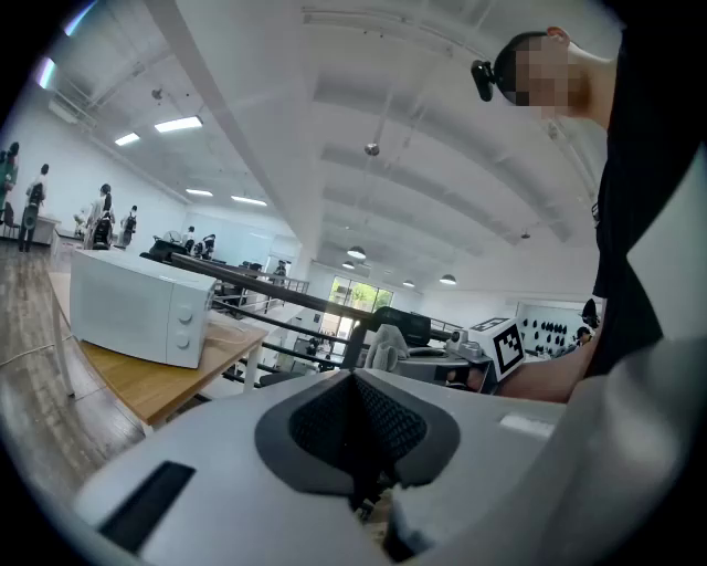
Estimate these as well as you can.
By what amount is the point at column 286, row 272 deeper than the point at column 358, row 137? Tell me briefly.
Something like 2.95 m.
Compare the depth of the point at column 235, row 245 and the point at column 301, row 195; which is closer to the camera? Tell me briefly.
The point at column 301, row 195 is in front.
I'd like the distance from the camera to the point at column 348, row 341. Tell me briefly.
About 1.09 m.
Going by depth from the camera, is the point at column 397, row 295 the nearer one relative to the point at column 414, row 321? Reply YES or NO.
NO.
